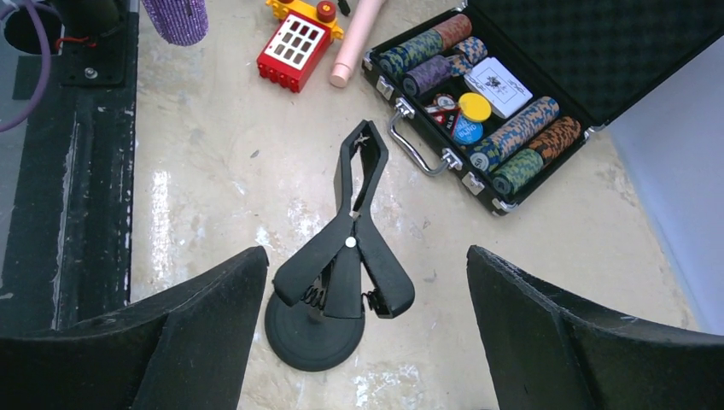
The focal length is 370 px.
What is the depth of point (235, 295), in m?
0.113
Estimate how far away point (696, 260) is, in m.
0.529
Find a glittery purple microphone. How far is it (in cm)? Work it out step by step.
Location: (179, 17)
Edge pixels: (153, 23), (207, 23)
Size in pixels = 207 - 153 = 54 px
Actual size ≈ 3.4 cm
Depth = focal length · actual size / size in pixels = 370 · 3.4 / 54 = 23.3 cm
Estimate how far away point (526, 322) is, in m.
0.093
